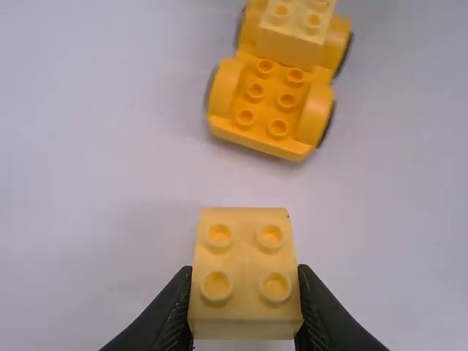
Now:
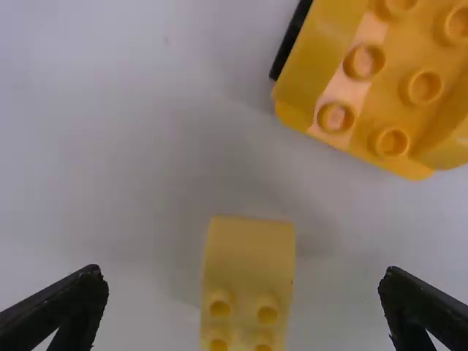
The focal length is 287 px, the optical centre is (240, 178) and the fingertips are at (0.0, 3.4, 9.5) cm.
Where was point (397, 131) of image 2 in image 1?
[279, 120]
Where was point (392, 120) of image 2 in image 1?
[275, 117]
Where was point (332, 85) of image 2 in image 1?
[239, 104]
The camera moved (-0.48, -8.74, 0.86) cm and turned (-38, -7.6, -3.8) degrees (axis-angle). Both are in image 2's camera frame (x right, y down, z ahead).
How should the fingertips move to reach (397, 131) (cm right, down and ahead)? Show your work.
Match in image 1: (279, 120)
Lens distortion: small
Corrected for the turn = (279, 120) rotated by (38, 7.6, 3.8) degrees = (366, -159)
Disparity in y = -159 − 131 = -290 px
Pixels from centre = -159 − 178 = -337 px
Depth = (focal length × move down − pixels from centre × move ahead) / disparity = (287 × (-8.74) − (-337) × 0.86) / (-290) = (-2508.38 − (-289.82)) / (-290) = -2218.56 / (-290) = 7.7 cm
Right of the camera = (x − centre x) × depth / focal length = (397 − 240) × 7.7 / 287 = 4.2 cm
Down from the camera = (y − centre y) × depth / focal length = (131 − 178) × 7.7 / 287 = -1.3 cm
Offset = (right, down, depth) − fingertips = (4.2, -1.3, 7.7) − (0.0, 3.4, 9.5) = (4.2, -4.7, -1.8) cm
If I closed now, would that point be between the fingertips? no
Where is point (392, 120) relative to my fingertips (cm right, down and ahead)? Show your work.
Match in image 1: (275, 117)
Lens distortion: small
Corrected for the turn = (275, 117) rotated by (38, 7.6, 3.8) degrees = (361, -166)
Disparity in y = -166 − 120 = -286 px
Pixels from centre = -166 − 178 = -344 px
Depth = (focal length × move down − pixels from centre × move ahead) / disparity = (287 × (-8.74) − (-344) × 0.86) / (-286) = (-2508.38 − (-295.84)) / (-286) = -2212.54 / (-286) = 7.7 cm
Right of the camera = (x − centre x) × depth / focal length = (392 − 240) × 7.7 / 287 = 4.1 cm
Down from the camera = (y − centre y) × depth / focal length = (120 − 178) × 7.7 / 287 = -1.6 cm
Offset = (right, down, depth) − fingertips = (4.1, -1.6, 7.7) − (0.0, 3.4, 9.5) = (4.1, -5.0, -1.8) cm
If I closed now, would that point be between the fingertips? no
